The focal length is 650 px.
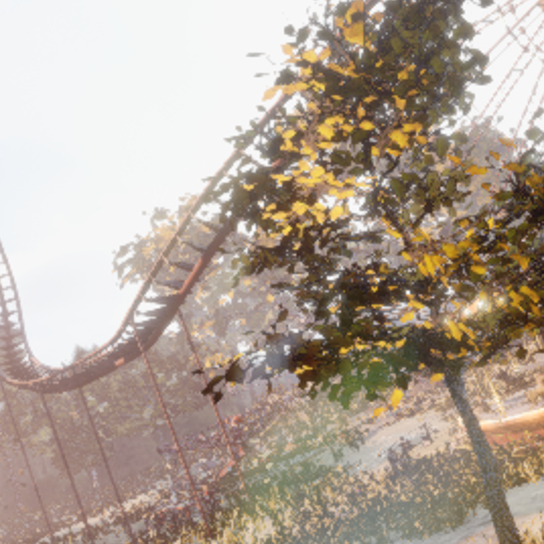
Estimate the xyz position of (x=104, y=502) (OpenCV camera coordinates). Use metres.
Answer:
(-14.66, 20.16, 54.50)

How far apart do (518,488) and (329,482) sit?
16.0m

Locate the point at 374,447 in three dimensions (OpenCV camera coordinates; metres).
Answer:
(5.51, 9.72, 35.18)

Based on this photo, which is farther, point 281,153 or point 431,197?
point 431,197

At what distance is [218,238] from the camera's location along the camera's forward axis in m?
23.4

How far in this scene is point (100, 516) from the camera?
159 feet

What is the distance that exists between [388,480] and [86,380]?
1575 centimetres

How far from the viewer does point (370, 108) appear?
8092 millimetres

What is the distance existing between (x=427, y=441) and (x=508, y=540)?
68.6 ft

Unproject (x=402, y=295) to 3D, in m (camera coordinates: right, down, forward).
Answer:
(1.27, 0.26, 6.48)

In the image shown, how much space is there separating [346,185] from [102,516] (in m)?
46.6

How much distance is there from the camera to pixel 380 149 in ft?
25.7

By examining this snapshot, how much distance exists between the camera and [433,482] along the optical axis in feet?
72.1

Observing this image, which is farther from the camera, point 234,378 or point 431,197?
point 431,197

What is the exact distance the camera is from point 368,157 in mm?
8320

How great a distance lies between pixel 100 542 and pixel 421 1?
35.7m

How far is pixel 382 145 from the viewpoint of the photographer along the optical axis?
7.81 meters

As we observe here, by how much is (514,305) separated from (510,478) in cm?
833

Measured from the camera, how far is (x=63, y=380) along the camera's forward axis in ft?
103

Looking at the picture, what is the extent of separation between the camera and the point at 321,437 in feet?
137
